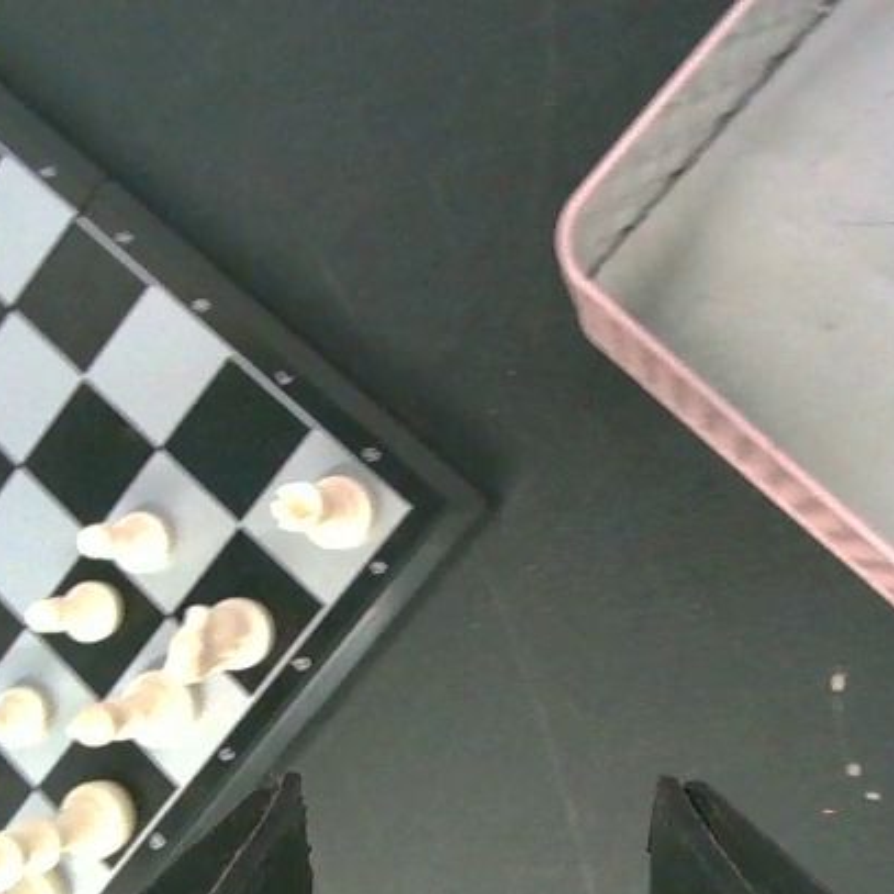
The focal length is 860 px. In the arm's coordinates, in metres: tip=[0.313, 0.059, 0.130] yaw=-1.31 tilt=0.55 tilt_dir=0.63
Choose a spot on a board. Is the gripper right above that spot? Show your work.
Board: at (7, 363)
Spot straight below the gripper: (583, 689)
Gap right in the picture ≈ -0.158 m
Gap up in the picture ≈ 0.089 m
Picture right, in the arm's axes = (cos(yaw), sin(yaw)) = (cos(-1.31), sin(-1.31)) = (0.258, -0.966)
Picture up, in the arm's axes = (-sin(yaw), cos(yaw)) = (0.966, 0.258)
Move = gap right × picture right + gap up × picture up = -0.158 × (0.258, -0.966) + 0.089 × (0.966, 0.258) = (0.045, 0.176) m
Target = tip + move = (0.313, 0.059) + (0.045, 0.176) = (0.358, 0.235) m
Length of the move = √(0.045² + 0.176²) = 0.182 m
Lined up (within 0.02 m)? 0.182 ≥ 0.02, so no
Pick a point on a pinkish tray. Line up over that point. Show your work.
Pinkish tray: at (870, 242)
Spot straight below the gripper: (583, 689)
Gap right in the picture ≈ 0.069 m
Gap up in the picture ≈ 0.106 m
Picture right, in the arm's axes = (cos(yaw), sin(yaw)) = (cos(-1.31), sin(-1.31)) = (0.258, -0.966)
Picture up, in the arm's axes = (-sin(yaw), cos(yaw)) = (0.966, 0.258)
Move = gap right × picture right + gap up × picture up = 0.069 × (0.258, -0.966) + 0.106 × (0.966, 0.258) = (0.120, -0.039) m
Target = tip + move = (0.313, 0.059) + (0.120, -0.039) = (0.433, 0.020) m
Length of the move = √(0.120² + (-0.039)²) = 0.126 m
Already lined up (within 0.02 m)? 0.126 ≥ 0.02, so no
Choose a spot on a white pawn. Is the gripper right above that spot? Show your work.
White pawn: at (84, 613)
Spot straight below the gripper: (583, 689)
Gap right in the picture ≈ -0.127 m
Gap up in the picture ≈ 0.019 m
Picture right, in the arm's axes = (cos(yaw), sin(yaw)) = (cos(-1.31), sin(-1.31)) = (0.258, -0.966)
Picture up, in the arm's axes = (-sin(yaw), cos(yaw)) = (0.966, 0.258)
Move = gap right × picture right + gap up × picture up = -0.127 × (0.258, -0.966) + 0.019 × (0.966, 0.258) = (-0.014, 0.128) m
Target = tip + move = (0.313, 0.059) + (-0.014, 0.128) = (0.299, 0.187) m
Length of the move = √((-0.014)² + 0.128²) = 0.129 m
Lined up (within 0.02 m)? 0.129 ≥ 0.02, so no
